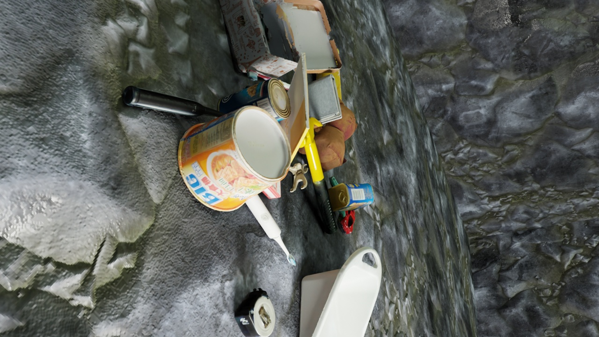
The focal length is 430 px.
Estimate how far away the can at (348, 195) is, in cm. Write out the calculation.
Edges: (329, 198), (373, 191)
Real size across the line of sight ≈ 10.8 cm
Size in pixels = √((373 - 329)² + (198 - 191)²) = 45 px
Distance = focal length × real size / size in pixels = 430 × 10.8 / 45 = 103.2 cm
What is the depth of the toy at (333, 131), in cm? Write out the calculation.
Edges: (345, 105), (323, 171)
Real size across the line of sight ≈ 17.2 cm
Size in pixels = √((345 - 323)² + (171 - 105)²) = 70 px
Distance = focal length × real size / size in pixels = 430 × 17.2 / 70 = 105.7 cm
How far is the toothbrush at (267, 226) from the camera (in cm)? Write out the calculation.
Edges: (251, 197), (296, 265)
Real size across the line of sight ≈ 14.9 cm
Size in pixels = √((296 - 251)² + (265 - 197)²) = 82 px
Distance = focal length × real size / size in pixels = 430 × 14.9 / 82 = 78.1 cm
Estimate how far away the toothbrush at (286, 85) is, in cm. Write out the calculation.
Edges: (247, 73), (289, 87)
Real size across the line of sight ≈ 9.3 cm
Size in pixels = √((289 - 247)² + (87 - 73)²) = 44 px
Distance = focal length × real size / size in pixels = 430 × 9.3 / 44 = 90.9 cm
